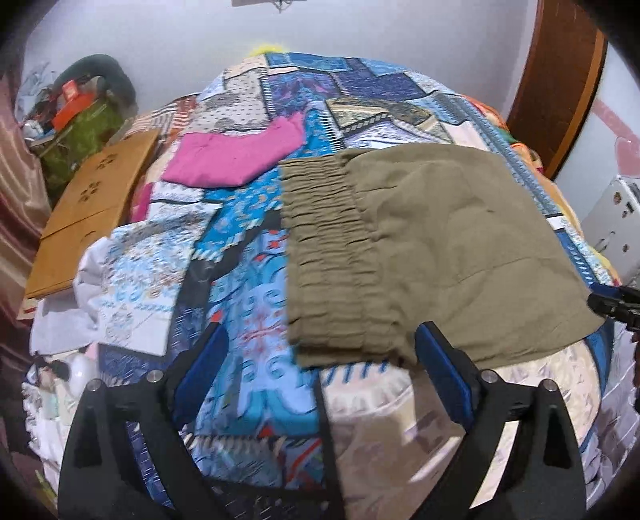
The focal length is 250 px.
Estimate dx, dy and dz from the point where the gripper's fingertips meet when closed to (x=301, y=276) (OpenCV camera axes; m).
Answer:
(-0.010, -0.025, 0.002)

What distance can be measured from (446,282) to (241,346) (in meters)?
0.133

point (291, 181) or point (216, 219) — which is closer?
point (291, 181)

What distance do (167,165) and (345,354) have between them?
0.428m

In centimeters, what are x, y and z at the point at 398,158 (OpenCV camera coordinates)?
(7.1, -9.1, 20.4)

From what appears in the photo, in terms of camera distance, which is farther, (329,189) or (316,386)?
(329,189)

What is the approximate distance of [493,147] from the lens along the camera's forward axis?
14.98 inches

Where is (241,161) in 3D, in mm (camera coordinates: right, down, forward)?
(-131, -158, 368)

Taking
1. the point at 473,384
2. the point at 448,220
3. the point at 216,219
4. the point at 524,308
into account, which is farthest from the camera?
the point at 216,219

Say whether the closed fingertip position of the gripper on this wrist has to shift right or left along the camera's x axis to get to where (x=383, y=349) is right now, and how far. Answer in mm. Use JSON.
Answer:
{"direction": "right", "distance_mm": 32}

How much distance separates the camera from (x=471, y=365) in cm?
6.9

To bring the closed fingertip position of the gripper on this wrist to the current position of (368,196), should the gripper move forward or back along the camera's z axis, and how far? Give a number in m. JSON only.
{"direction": "forward", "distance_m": 0.034}

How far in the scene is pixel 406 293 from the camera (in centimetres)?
12.6

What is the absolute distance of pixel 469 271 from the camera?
132mm

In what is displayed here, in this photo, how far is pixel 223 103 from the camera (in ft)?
1.552

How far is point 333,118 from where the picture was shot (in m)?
0.363

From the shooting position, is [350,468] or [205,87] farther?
[205,87]

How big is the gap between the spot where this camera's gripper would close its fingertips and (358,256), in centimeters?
4.2

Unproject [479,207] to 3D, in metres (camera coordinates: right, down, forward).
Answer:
(0.129, -0.041, 0.168)

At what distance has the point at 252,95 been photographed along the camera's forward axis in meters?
0.513

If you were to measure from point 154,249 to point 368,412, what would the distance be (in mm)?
271

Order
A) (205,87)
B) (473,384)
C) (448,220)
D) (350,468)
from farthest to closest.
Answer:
(205,87) > (448,220) > (350,468) > (473,384)

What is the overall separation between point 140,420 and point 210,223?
0.945 ft

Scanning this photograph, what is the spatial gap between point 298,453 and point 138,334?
188 millimetres

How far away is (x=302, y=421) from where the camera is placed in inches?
4.22

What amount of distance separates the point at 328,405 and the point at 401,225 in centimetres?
11.5

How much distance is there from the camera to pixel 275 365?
129mm
